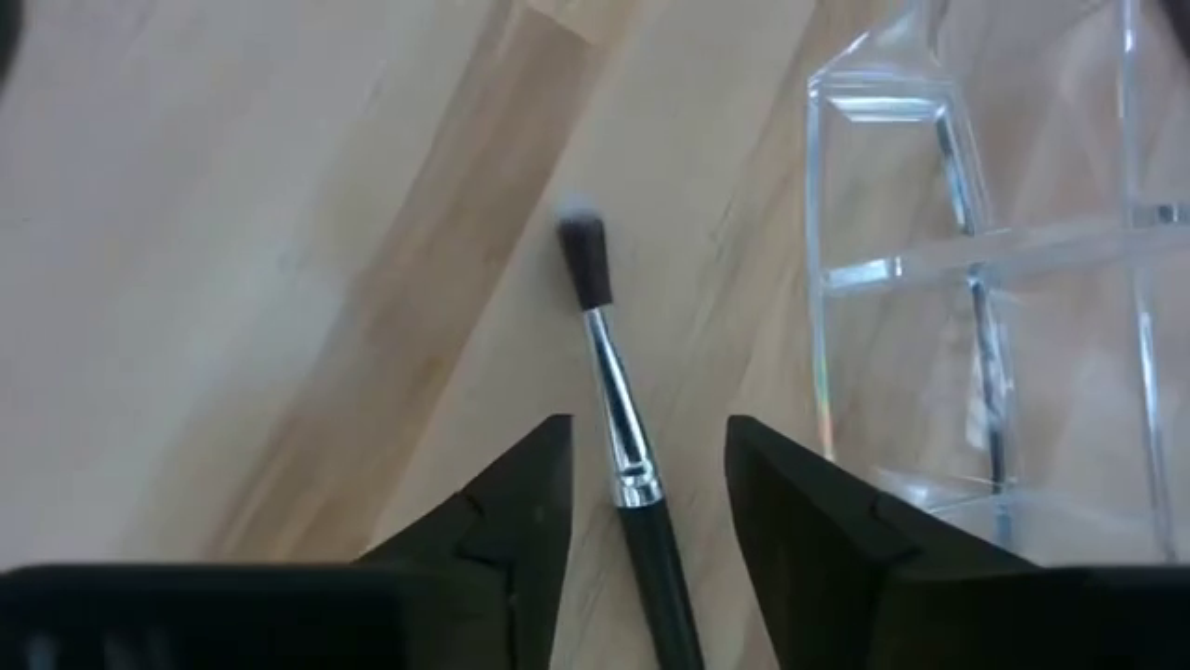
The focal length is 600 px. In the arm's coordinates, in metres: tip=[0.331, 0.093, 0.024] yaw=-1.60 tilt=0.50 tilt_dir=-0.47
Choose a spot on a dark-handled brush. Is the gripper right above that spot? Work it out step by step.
Dark-handled brush: pixel (614, 402)
Going straight down, the gripper lands at: (608, 435)
Gap right in the picture ≈ 0.002 m
Gap up in the picture ≈ 0.008 m
Picture right, in the arm's axes = (cos(yaw), sin(yaw)) = (cos(-1.60), sin(-1.60)) = (-0.029, -1.000)
Picture up, in the arm's axes = (-sin(yaw), cos(yaw)) = (1.000, -0.029)
Move = gap right × picture right + gap up × picture up = 0.002 × (-0.029, -1.000) + 0.008 × (1.000, -0.029) = (0.008, -0.002) m
Target = tip + move = (0.331, 0.093) + (0.008, -0.002) = (0.339, 0.091) m
Length of the move = √(0.008² + (-0.002)²) = 0.008 m
Lined up (within 0.02 m)? 0.008 < 0.02, so yes
